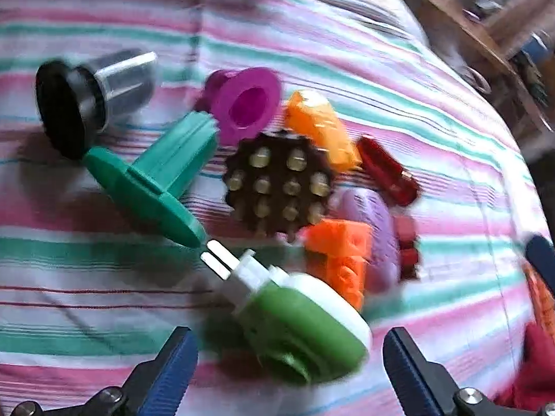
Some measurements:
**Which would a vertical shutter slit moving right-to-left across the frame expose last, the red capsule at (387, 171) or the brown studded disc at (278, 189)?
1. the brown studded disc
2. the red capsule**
1

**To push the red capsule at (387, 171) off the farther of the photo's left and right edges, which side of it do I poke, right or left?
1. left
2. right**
2

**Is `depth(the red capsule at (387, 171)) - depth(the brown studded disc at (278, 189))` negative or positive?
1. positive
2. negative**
1

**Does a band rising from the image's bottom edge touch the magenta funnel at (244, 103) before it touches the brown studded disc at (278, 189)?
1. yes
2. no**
2

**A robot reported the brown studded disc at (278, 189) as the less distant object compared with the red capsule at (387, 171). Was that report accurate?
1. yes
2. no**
1

